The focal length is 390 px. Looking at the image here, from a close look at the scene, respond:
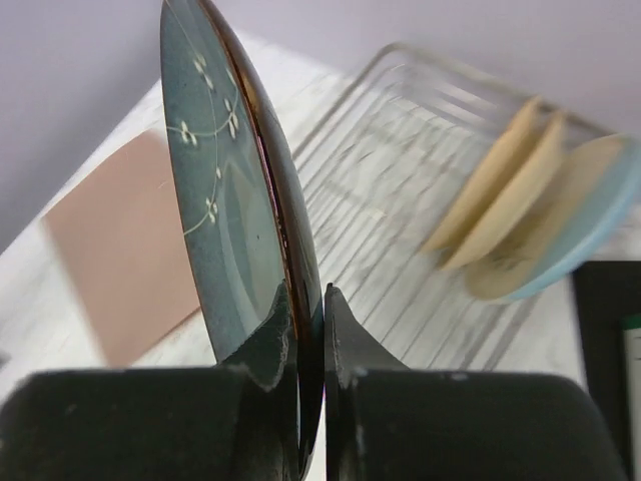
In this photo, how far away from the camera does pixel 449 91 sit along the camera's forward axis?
1.754ft

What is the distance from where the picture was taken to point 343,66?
0.639 meters

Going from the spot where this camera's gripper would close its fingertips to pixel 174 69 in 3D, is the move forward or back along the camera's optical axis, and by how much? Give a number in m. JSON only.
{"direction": "forward", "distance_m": 0.046}

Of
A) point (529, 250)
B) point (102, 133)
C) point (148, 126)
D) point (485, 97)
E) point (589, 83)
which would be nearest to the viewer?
point (529, 250)

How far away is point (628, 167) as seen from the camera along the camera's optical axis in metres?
0.314

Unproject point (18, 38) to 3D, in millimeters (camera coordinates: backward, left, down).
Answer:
(-555, 429, -290)

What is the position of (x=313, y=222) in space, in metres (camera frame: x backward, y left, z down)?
(-0.559, 0.007, -0.026)

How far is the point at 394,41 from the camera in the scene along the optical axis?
0.523 m

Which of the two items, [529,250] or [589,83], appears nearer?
[529,250]

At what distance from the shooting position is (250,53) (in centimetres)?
69.5

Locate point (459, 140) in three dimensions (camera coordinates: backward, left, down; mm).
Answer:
(-567, -204, -146)

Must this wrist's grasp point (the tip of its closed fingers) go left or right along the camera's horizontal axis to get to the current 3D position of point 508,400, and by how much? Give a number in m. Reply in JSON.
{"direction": "right", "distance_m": 0.018}

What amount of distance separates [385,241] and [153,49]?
57.2 cm

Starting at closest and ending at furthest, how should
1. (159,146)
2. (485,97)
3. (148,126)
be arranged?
(485,97), (159,146), (148,126)

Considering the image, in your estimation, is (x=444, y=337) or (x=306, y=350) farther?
(x=444, y=337)

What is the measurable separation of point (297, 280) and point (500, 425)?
2.64 inches

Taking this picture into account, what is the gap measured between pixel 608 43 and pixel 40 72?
0.744 meters

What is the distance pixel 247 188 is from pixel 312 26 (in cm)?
52.8

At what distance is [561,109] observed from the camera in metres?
0.453

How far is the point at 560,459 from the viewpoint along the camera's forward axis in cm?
3.0

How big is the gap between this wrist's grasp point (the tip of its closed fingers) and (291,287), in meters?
0.054

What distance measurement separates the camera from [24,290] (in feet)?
1.975

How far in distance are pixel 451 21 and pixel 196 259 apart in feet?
1.317

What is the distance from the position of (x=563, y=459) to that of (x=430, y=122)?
608 millimetres

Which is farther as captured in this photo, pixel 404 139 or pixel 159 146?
pixel 159 146

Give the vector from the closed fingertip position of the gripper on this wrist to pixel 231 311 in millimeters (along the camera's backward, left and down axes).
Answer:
(-68, 46, 18)

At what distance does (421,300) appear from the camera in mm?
498
